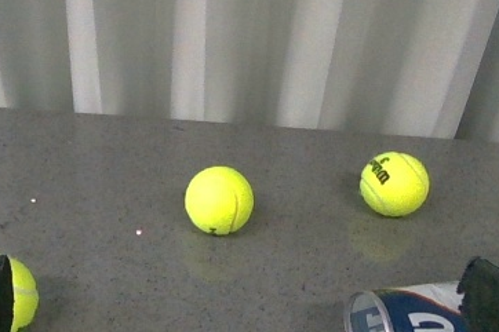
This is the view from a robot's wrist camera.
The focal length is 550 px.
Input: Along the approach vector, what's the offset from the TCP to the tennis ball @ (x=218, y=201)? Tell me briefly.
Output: Approx. 0.359 m.
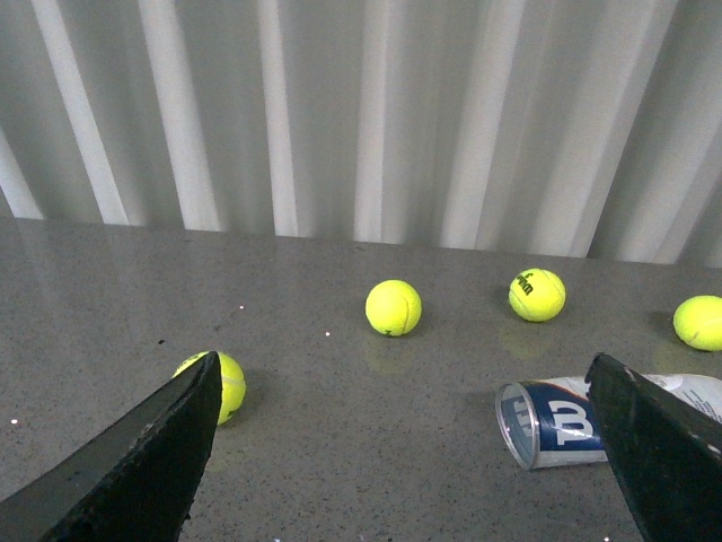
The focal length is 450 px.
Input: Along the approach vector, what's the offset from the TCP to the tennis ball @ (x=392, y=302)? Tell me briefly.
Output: Approx. 0.361 m.
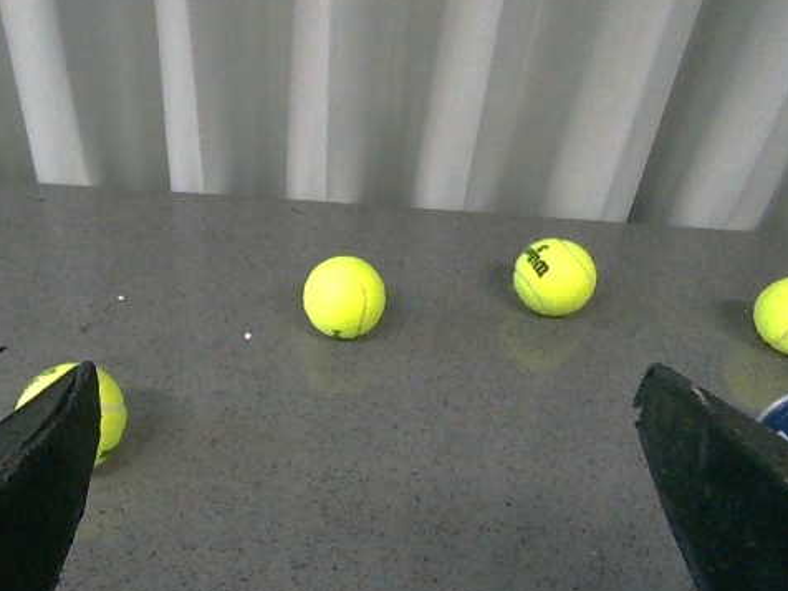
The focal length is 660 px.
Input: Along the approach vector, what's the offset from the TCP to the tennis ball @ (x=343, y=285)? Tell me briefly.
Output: Approx. 0.363 m.
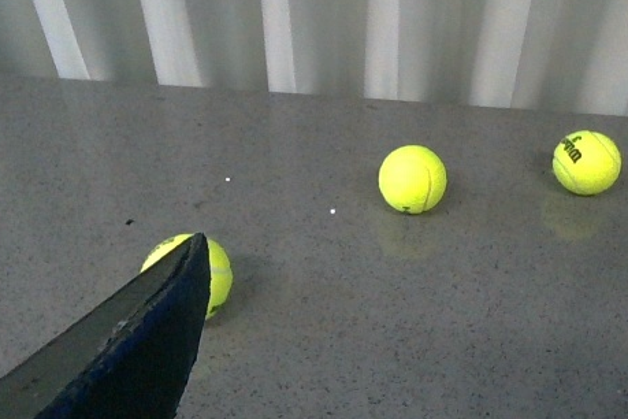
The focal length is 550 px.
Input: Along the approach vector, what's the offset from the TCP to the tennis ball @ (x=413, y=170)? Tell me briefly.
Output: Approx. 0.363 m.
